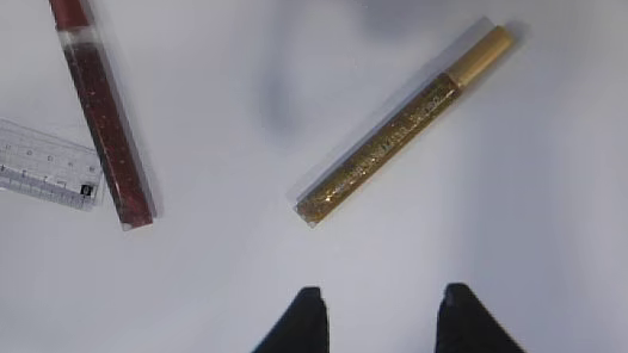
In the direction the gripper is pointing, how far off is the red glitter glue pen seen at <80, 42>? I need it in cm. Return JSON.
=> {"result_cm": 18.4}
What's the depth to the gold glitter glue pen seen at <444, 90>? I need it in cm. Return JSON.
=> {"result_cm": 27.2}
How far do I need to slide sideways to line up with the red glitter glue pen seen at <80, 42>? I need it in cm. Return JSON. Use signs: + is right.
=> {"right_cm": -13.6}
In the left-right direction, how far is the ruler seen at <45, 167> from the fingers? I need it in cm. Return JSON. Count right as positive.
=> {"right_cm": -16.2}
Left or right: which way must the jaws travel to line up with the gold glitter glue pen seen at <444, 90>? Return JSON.
=> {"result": "right"}
How far does the hand need to go straight ahead to be even with the ruler seen at <45, 167>? I need it in cm. Return JSON.
=> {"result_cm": 17.5}
